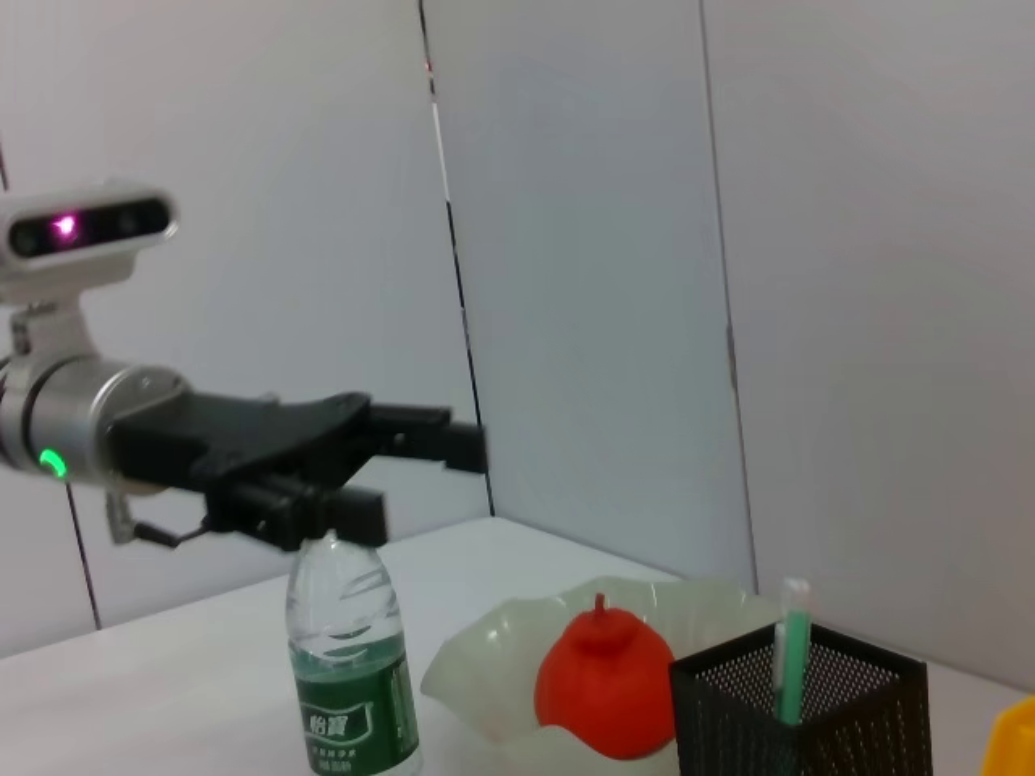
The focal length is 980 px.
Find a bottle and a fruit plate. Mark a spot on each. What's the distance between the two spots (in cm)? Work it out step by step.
Bottle: pixel (346, 645), depth ≈ 50.1 cm
Fruit plate: pixel (482, 671), depth ≈ 59.7 cm
Difference across the image ≈ 7.7 cm
Depth difference = 59.7 - 50.1 = 9.6 cm
Straight-line distance = √(difference across the image² + depth difference²) = √(7.7² + 9.6²) = 12.3 cm
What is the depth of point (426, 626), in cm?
77.8
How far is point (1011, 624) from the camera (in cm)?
55.5
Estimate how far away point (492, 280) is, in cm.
97.9
